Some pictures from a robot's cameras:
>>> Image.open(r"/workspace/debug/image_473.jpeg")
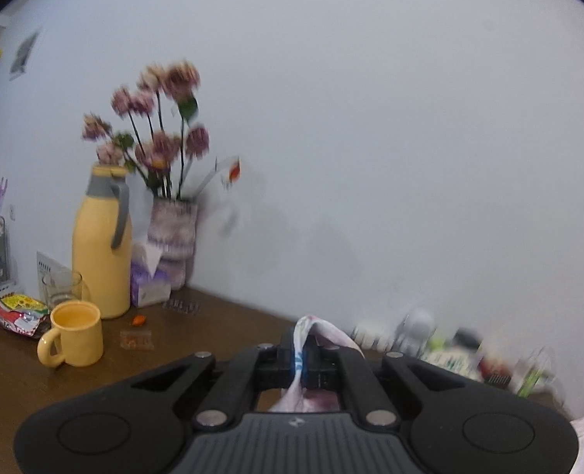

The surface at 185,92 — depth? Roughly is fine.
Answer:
46 centimetres
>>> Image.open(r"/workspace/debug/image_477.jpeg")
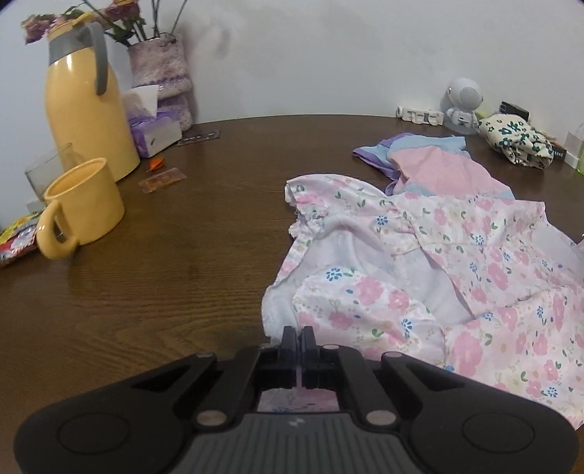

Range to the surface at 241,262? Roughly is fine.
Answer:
25 centimetres
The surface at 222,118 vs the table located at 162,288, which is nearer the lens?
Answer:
the table located at 162,288
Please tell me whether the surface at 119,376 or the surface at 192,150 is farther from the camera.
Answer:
the surface at 192,150
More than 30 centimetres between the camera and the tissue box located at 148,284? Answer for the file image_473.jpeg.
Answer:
yes
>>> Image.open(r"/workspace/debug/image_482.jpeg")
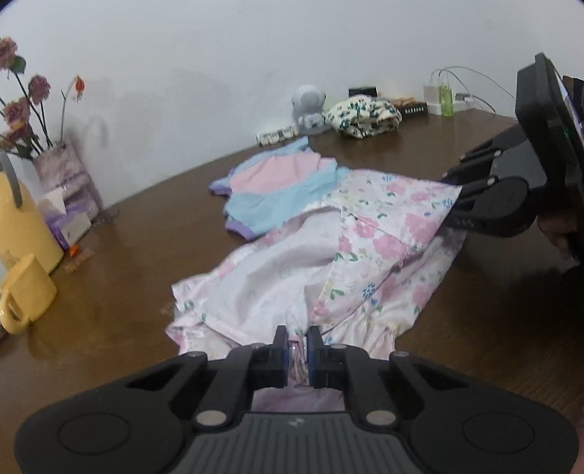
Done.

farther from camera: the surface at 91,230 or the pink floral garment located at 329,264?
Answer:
the surface at 91,230
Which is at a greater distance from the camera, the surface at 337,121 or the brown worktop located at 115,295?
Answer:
the surface at 337,121
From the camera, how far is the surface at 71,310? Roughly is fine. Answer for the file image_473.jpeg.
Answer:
38 centimetres
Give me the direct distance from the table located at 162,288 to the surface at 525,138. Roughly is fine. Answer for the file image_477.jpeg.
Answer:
61 centimetres
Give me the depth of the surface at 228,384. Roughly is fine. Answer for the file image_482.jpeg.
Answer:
7 centimetres
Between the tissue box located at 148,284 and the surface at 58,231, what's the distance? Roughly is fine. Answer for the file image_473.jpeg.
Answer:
64 centimetres
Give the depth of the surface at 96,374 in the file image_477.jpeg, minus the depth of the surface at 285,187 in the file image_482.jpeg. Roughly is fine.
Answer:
-24 centimetres
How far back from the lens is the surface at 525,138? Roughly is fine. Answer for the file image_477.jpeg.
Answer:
38 centimetres
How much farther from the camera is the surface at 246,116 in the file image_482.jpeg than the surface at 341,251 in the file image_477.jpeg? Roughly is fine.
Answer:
51 centimetres
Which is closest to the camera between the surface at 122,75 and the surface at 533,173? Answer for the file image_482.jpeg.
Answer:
the surface at 533,173
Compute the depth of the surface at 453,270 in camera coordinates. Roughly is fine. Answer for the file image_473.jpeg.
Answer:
67 centimetres
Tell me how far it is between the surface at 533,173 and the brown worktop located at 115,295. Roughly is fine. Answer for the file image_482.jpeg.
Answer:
43 centimetres
